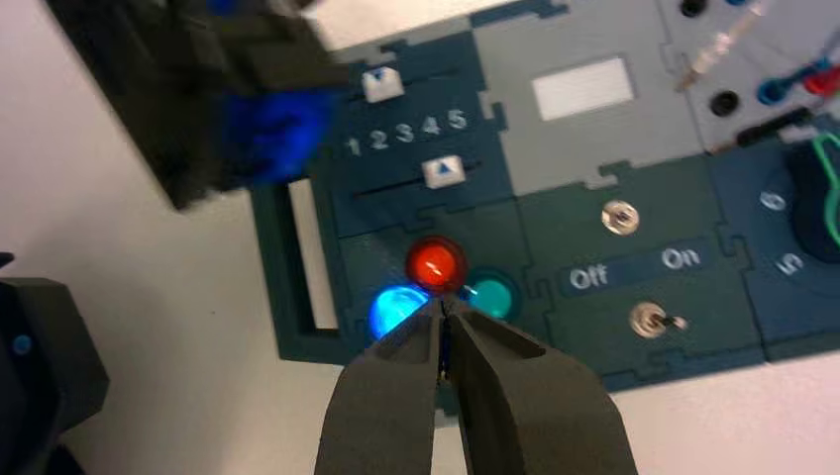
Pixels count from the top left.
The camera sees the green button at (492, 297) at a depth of 21.1 cm.
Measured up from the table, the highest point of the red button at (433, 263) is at 9.4 cm.
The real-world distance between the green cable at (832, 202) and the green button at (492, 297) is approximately 15.5 cm.
